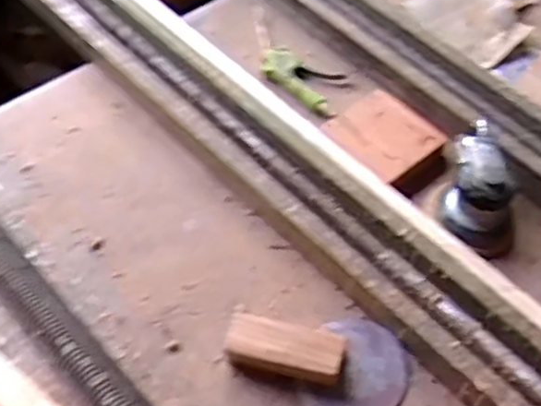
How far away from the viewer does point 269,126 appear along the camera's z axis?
36.76 inches

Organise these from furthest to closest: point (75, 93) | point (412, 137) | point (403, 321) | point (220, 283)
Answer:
point (75, 93) > point (412, 137) > point (220, 283) > point (403, 321)

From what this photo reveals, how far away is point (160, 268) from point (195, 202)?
10.8 centimetres

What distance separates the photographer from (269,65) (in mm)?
1067

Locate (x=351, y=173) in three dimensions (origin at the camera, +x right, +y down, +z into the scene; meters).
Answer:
(0.101, -0.037, 0.873)

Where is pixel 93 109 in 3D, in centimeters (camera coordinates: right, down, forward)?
(-25.2, -13.4, 105.3)

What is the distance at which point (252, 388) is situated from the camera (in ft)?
2.45

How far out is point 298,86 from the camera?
3.414 ft

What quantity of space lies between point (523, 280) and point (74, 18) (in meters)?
0.75

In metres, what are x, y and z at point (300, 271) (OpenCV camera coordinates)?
(0.036, 0.082, 0.842)

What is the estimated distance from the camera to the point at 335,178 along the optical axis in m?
0.87

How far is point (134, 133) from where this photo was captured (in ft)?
3.30

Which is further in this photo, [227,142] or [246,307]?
[227,142]

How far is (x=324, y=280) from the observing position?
0.83 metres

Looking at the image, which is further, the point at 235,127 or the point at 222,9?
the point at 222,9

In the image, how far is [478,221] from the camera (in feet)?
2.76

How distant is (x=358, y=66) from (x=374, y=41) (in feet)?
0.14

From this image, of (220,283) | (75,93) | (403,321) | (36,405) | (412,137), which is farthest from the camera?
(75,93)

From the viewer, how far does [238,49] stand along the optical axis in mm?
1173

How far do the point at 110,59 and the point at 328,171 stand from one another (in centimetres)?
37.2

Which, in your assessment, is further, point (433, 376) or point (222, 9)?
point (222, 9)

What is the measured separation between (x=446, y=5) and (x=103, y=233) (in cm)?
68.7

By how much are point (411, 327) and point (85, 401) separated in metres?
0.34
